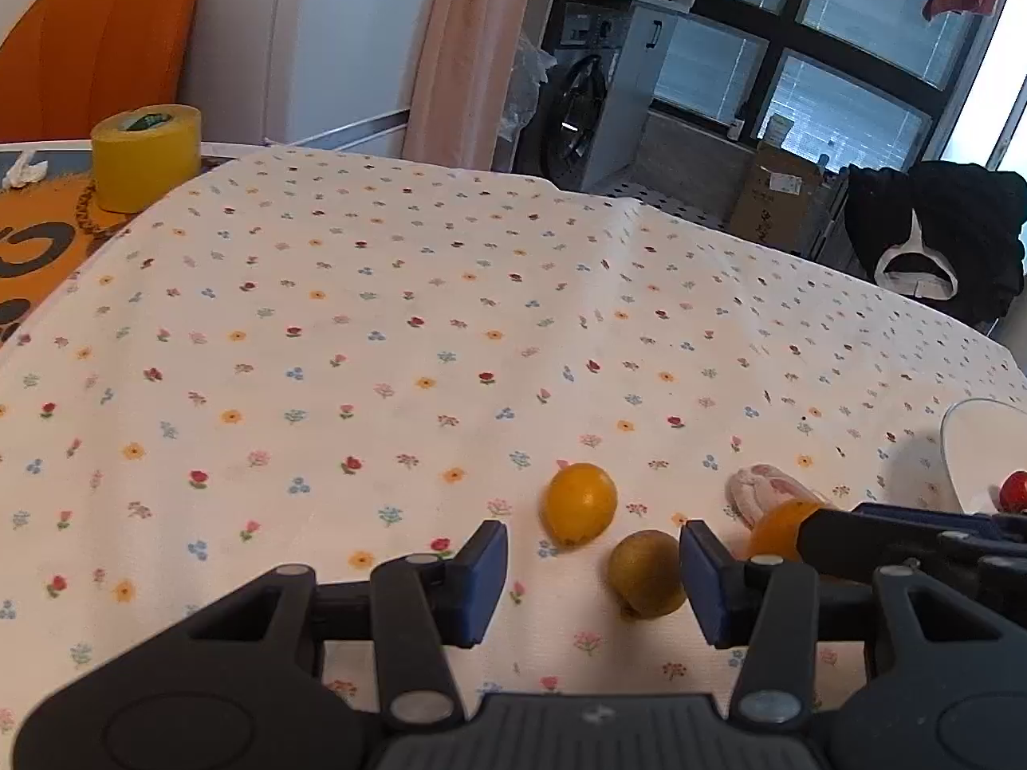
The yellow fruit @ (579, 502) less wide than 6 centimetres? yes
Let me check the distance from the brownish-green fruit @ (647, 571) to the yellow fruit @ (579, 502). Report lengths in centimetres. 3.2 centimetres
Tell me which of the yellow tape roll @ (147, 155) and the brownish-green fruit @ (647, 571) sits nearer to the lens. the brownish-green fruit
